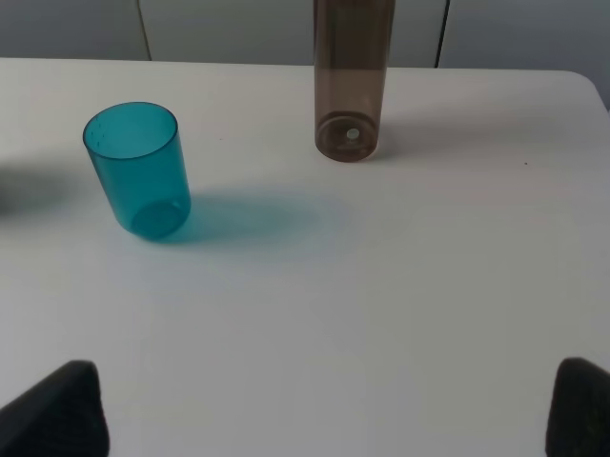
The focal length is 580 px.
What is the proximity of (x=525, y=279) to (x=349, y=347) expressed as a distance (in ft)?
0.53

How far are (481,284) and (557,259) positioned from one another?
7.4 cm

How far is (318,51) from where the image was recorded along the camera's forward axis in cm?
50.1

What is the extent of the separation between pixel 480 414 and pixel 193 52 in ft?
2.12

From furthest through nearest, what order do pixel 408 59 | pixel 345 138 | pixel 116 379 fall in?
pixel 408 59 → pixel 345 138 → pixel 116 379

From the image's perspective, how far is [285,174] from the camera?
21.61 inches

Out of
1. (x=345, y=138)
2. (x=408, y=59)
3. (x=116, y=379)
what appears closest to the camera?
(x=116, y=379)

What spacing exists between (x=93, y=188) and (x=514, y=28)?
0.59m

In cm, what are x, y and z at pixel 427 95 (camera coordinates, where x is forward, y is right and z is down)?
(64.4, 13.3, -14.8)

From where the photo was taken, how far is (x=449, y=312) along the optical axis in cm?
44.9

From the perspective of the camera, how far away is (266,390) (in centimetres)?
40.1

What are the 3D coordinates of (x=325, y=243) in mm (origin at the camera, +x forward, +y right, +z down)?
(493, 16, 12)

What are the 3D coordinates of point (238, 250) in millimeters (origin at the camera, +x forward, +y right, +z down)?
(484, -57, 18)

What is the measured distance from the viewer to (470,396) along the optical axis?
40.4cm

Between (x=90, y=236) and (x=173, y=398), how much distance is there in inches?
6.70

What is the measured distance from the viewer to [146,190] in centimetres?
45.6

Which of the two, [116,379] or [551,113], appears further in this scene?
[551,113]

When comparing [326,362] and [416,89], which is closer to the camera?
[326,362]

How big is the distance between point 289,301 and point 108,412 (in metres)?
0.15

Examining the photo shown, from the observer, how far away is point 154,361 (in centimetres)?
41.3

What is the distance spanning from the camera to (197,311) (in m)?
0.44

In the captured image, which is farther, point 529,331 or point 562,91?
point 562,91

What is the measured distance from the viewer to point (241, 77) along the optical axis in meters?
0.66
